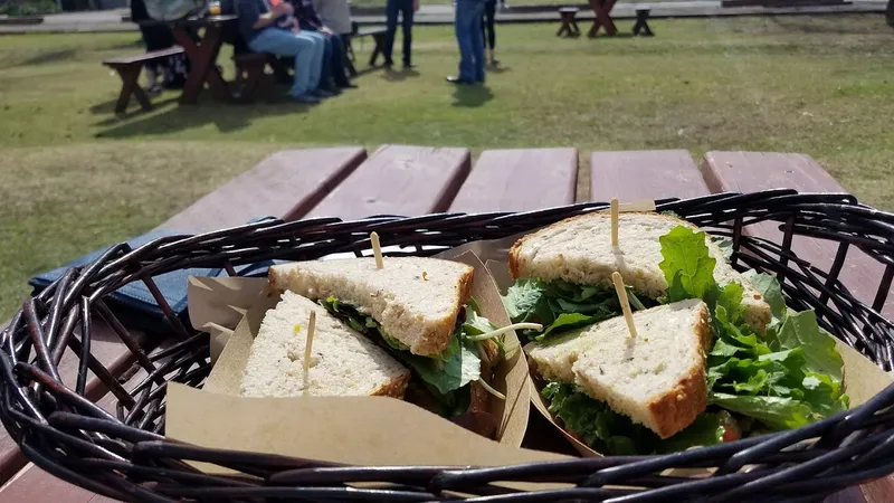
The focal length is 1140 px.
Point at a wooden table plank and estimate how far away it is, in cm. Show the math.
Position in the image: (273, 189)
Endpoints: (161, 227), (364, 153)
Apparent span = √((364 − 161)² + (227 − 153)²) = 216 px
True span ≈ 20.1 cm
Depth = focal length × true span / apparent span = 1140 × 20.1 / 216 = 106.1 cm
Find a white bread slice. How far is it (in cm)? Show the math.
Position in the image: (633, 262)
Endpoints: (519, 239), (769, 306)
Apparent span = √((769 − 519)² + (306 − 239)²) = 259 px
True span ≈ 15.3 cm
Depth = focal length × true span / apparent span = 1140 × 15.3 / 259 = 67.3 cm
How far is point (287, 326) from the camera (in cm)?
65.1
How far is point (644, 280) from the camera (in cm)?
65.6
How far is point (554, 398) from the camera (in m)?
0.62
